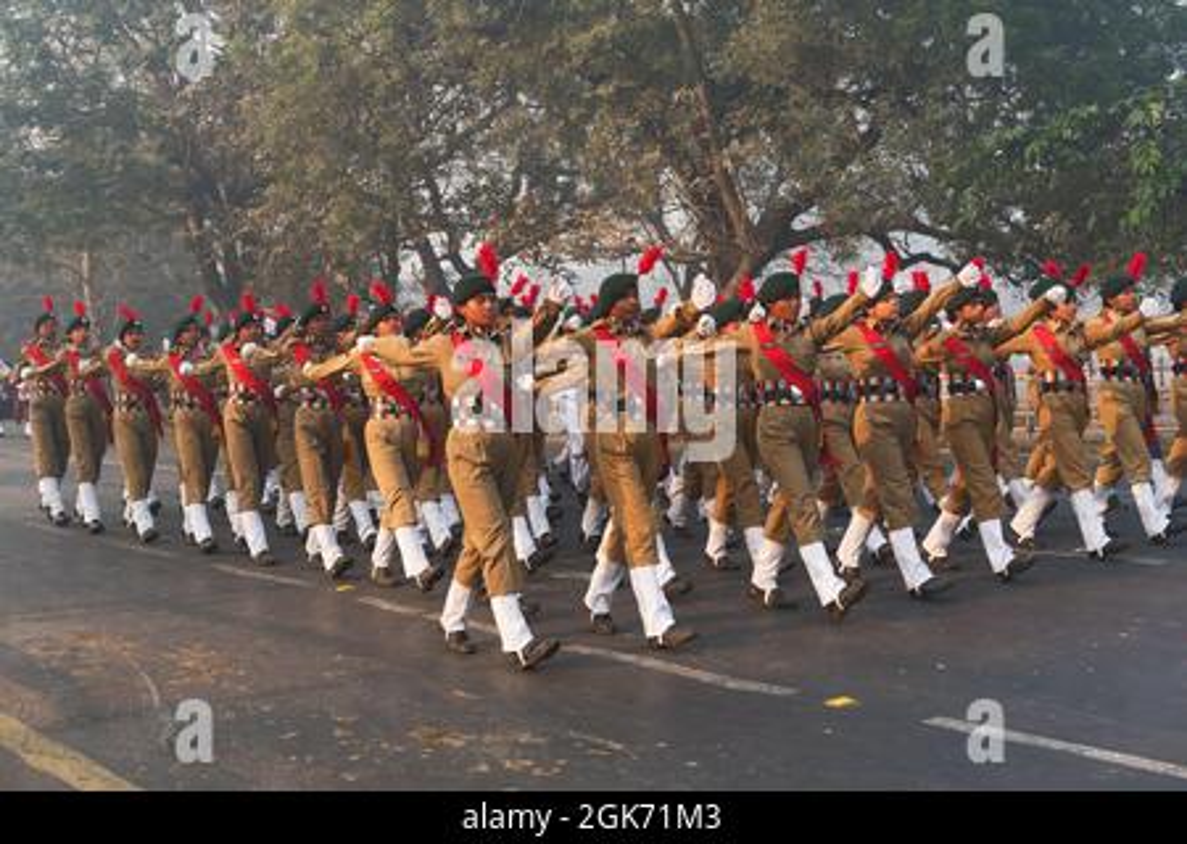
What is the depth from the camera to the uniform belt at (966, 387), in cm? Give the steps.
Edge pixels: (941, 387), (987, 385)
True size across the line of sight: about 31.2 cm
Size in the image = sqrt((987 - 941)^2 + (387 - 385)^2) = 46 px
Focal length: about 1460 px
Depth = focal length * true size / size in the image = 1460 * 31.2 / 46 = 990.3 cm
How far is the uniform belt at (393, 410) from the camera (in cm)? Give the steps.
Edge pixels: (370, 413), (410, 416)
True size across the line of sight: about 28.5 cm
Size in the image = sqrt((410 - 370)^2 + (416 - 413)^2) = 40 px
Depth = focal length * true size / size in the image = 1460 * 28.5 / 40 = 1040.2 cm
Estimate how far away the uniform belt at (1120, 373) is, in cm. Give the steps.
Edge pixels: (1098, 373), (1141, 373)
True size across the line of sight: about 32.5 cm
Size in the image = 1141 - 1098 = 43 px
Depth = focal length * true size / size in the image = 1460 * 32.5 / 43 = 1103.5 cm
